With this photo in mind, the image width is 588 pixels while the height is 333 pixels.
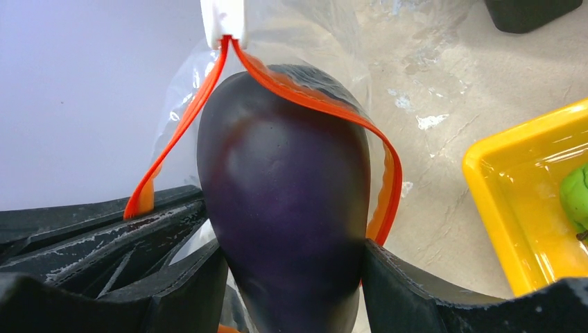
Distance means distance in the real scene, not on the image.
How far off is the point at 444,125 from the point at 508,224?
0.381ft

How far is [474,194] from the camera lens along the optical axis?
0.696 feet

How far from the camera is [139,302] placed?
6.1 centimetres

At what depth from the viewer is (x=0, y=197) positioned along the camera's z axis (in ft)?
1.309

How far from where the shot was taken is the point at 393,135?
323 millimetres

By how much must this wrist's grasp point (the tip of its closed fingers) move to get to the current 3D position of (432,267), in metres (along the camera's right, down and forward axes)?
(0.127, 0.055, 0.135)

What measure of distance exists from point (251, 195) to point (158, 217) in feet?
0.158

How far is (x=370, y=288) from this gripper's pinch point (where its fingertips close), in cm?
4.1

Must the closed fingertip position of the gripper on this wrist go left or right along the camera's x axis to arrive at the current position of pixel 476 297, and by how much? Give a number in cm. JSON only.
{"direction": "right", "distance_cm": 4.3}

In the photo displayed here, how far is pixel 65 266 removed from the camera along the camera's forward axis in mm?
100

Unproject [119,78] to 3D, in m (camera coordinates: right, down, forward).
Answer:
(-0.255, -0.131, 0.423)

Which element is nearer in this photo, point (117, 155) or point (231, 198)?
point (231, 198)

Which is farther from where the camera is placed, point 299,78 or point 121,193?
point 121,193

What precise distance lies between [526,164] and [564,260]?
0.246ft

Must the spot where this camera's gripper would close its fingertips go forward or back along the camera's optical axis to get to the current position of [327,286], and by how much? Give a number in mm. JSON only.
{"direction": "back", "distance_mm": 32}

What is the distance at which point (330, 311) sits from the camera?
0.119 m

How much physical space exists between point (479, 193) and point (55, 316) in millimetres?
232

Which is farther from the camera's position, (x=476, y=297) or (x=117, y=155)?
(x=117, y=155)

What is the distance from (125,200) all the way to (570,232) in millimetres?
290

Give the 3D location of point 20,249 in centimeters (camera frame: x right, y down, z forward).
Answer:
(-9.2, 2.6, 9.8)

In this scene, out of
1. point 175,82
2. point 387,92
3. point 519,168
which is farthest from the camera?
point 175,82

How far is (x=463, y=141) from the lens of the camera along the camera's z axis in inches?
10.92

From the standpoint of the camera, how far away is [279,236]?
4.12 inches

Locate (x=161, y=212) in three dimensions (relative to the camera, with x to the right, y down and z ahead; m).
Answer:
(-0.058, 0.018, 0.125)

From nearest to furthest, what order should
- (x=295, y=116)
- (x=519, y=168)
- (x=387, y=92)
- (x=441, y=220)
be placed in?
(x=295, y=116), (x=519, y=168), (x=441, y=220), (x=387, y=92)

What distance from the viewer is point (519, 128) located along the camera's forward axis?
0.198 meters
